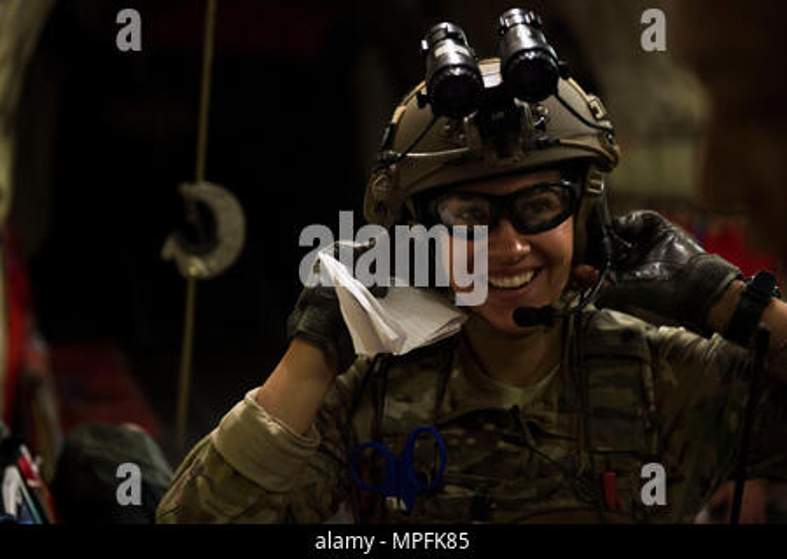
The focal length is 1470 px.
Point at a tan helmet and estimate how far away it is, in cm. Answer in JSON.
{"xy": [485, 158], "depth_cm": 134.7}
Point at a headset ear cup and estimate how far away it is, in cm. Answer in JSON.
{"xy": [591, 222], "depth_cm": 140.8}
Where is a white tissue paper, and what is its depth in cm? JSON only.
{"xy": [390, 313], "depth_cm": 137.9}
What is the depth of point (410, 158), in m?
1.389
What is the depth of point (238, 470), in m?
1.376
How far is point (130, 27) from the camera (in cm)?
165.1
